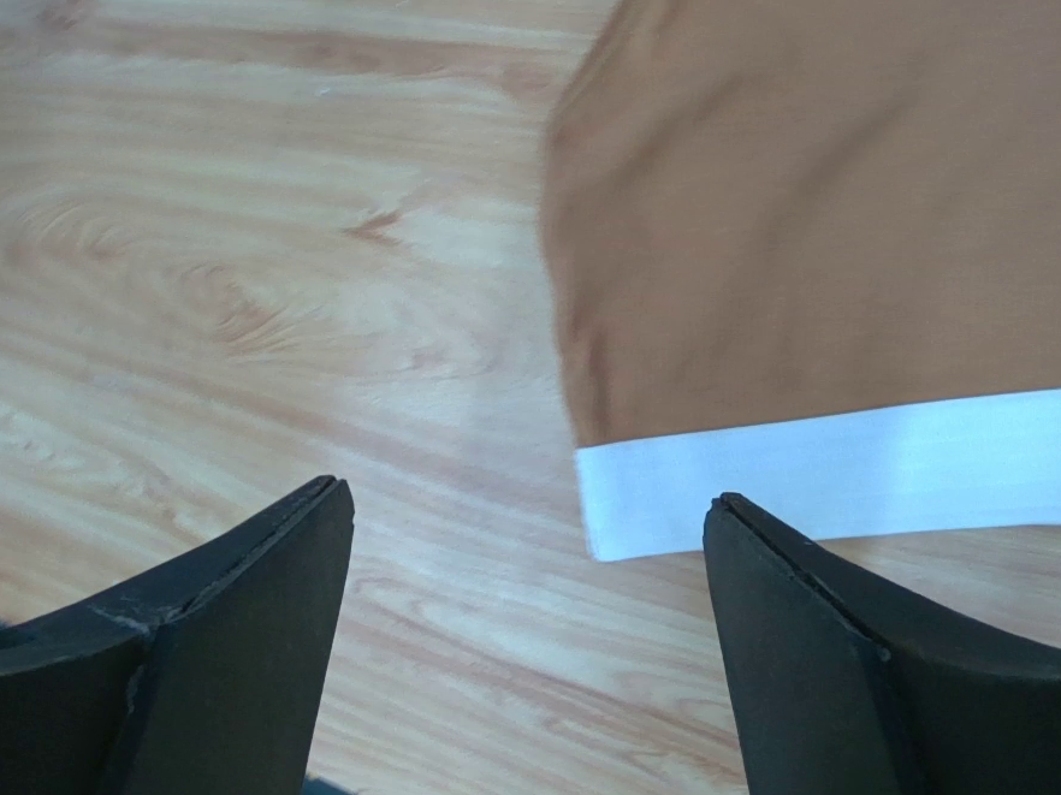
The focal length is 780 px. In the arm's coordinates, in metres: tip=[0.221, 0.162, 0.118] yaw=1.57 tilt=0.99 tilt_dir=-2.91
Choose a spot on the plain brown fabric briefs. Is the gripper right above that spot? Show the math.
Plain brown fabric briefs: at (941, 188)
Going straight down, the gripper lands at: (632, 496)
Gap right in the picture ≈ 0.089 m
Gap up in the picture ≈ 0.086 m
Picture right, in the arm's axes = (cos(yaw), sin(yaw)) = (cos(1.57), sin(1.57)) = (0.001, 1.000)
Picture up, in the arm's axes = (-sin(yaw), cos(yaw)) = (-1.000, 0.001)
Move = gap right · picture right + gap up · picture up = 0.089 · (0.001, 1.000) + 0.086 · (-1.000, 0.001) = (-0.086, 0.089) m
Goal = tip + move = (0.221, 0.162) + (-0.086, 0.089) = (0.135, 0.251) m
Length of the move = √((-0.086)² + 0.089²) = 0.124 m
Lined up (within 0.02 m)? 0.124 ≥ 0.02, so no
